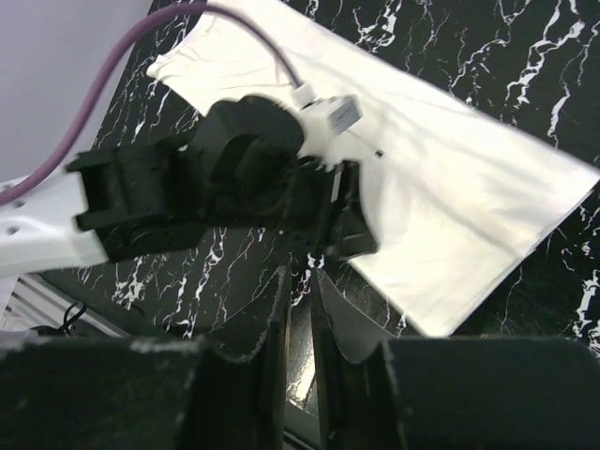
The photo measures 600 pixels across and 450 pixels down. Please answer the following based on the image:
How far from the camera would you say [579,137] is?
38.4cm

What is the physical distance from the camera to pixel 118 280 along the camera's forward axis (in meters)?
0.612

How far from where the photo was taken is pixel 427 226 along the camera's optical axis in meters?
0.424

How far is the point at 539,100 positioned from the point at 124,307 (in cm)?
64.8

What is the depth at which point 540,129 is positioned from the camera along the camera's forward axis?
1.315 ft

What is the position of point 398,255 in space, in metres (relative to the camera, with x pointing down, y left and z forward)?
(0.031, -0.111, 0.430)

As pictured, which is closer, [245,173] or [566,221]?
[245,173]

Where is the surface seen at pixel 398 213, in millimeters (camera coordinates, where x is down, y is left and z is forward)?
(-19, -114, 440)

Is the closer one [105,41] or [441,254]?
[441,254]

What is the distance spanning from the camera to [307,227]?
1.186ft

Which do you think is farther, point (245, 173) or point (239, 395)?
point (245, 173)

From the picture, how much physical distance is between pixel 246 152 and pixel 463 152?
285 mm

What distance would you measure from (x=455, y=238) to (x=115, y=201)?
1.114 feet

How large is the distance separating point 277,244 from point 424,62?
0.308 metres

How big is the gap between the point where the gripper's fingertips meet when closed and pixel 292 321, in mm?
336

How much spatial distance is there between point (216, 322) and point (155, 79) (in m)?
0.477

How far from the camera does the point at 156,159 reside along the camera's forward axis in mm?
270

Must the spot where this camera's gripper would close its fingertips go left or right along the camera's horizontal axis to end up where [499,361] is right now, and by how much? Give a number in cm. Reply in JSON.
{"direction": "right", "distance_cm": 2.0}

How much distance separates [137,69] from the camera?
71.9cm

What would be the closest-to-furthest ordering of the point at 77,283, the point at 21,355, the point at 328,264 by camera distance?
1. the point at 21,355
2. the point at 328,264
3. the point at 77,283

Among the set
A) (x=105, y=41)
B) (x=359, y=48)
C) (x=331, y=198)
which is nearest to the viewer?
(x=331, y=198)

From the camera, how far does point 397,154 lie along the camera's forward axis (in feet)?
1.508

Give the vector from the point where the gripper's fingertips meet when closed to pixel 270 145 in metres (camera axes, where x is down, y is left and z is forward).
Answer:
(-0.077, 0.021, 0.104)

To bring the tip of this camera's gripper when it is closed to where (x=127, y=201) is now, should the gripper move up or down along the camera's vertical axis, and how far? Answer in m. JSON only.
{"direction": "up", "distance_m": 0.038}

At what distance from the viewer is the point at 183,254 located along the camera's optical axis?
0.567 m

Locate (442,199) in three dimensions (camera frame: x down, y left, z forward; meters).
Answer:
(-0.034, -0.160, 0.424)

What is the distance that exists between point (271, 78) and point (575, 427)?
59.4 centimetres
